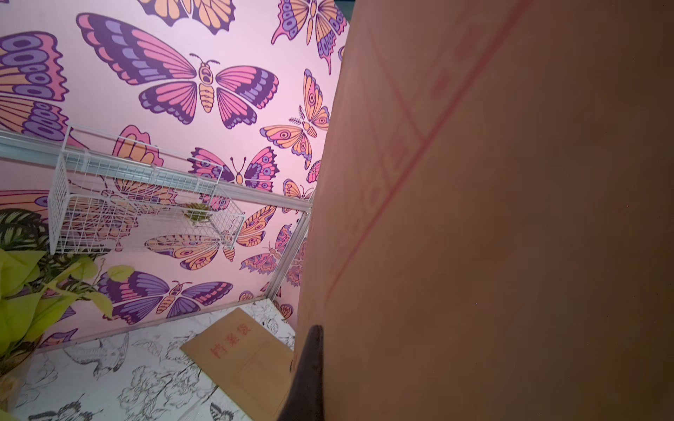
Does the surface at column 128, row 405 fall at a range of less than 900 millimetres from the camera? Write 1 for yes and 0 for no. 1
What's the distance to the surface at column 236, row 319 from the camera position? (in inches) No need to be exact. I'd say 31 inches.
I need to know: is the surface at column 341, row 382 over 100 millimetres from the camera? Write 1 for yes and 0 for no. 0
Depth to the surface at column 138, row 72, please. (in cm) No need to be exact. 42 centimetres.
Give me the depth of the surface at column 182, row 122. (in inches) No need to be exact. Roughly 20 inches.
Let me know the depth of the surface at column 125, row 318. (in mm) Approximately 596 millimetres.
